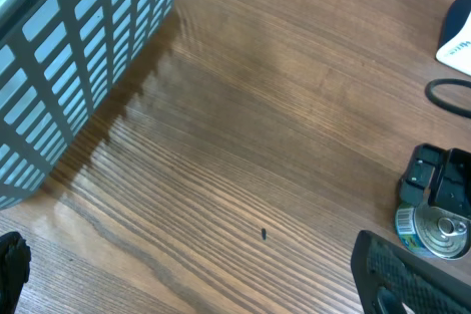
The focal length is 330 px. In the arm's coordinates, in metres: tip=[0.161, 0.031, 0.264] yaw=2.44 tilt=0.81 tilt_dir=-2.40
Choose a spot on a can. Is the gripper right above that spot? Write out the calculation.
Can: at (434, 232)
Spot straight below the gripper: (155, 249)
Offset right in the image ~ 0.305 m
Offset up in the image ~ 0.020 m
Image right, in the arm's axes = (cos(yaw), sin(yaw)) = (cos(2.44), sin(2.44)) = (-0.764, 0.645)
Image up, in the arm's axes = (-sin(yaw), cos(yaw)) = (-0.645, -0.764)
Move = offset right * image right + offset up * image up = 0.305 * (-0.764, 0.645) + 0.020 * (-0.645, -0.764) = (-0.246, 0.181) m
New position = tip + move = (0.161, 0.031) + (-0.246, 0.181) = (-0.085, 0.212) m
Length of the move = sqrt((-0.246)**2 + 0.181**2) = 0.305 m
Lined up (within 0.02 m)? 0.305 >= 0.02, so no
